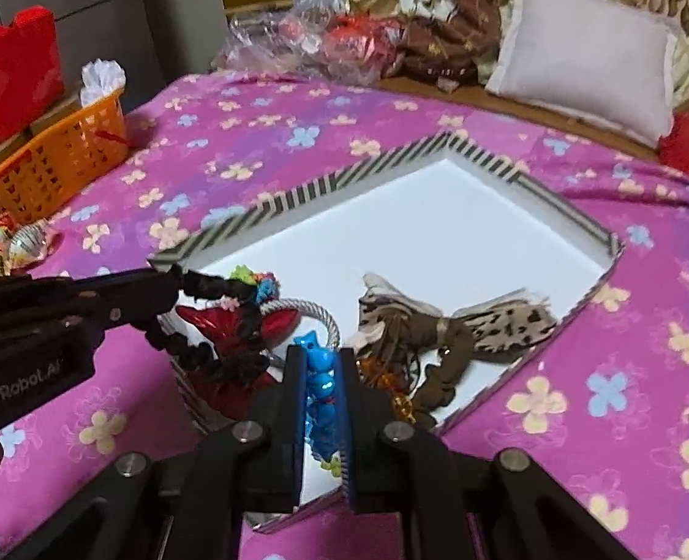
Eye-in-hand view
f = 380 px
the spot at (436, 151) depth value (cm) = 38
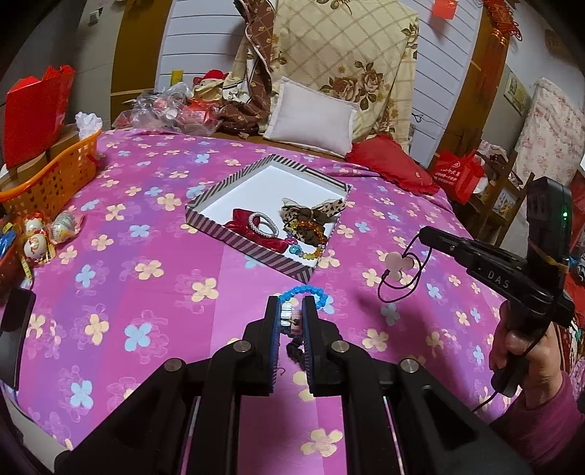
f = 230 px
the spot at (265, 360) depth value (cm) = 7
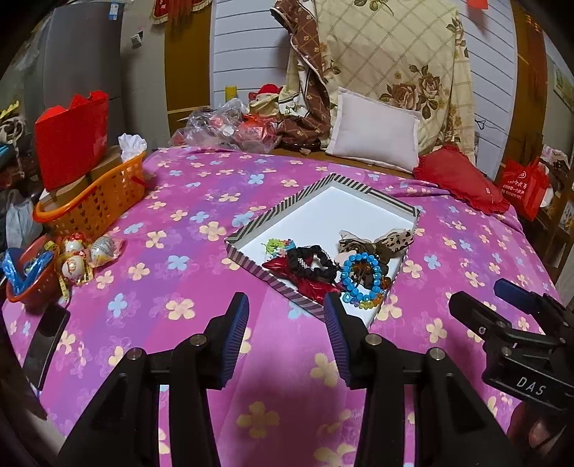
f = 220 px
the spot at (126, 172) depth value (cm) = 39
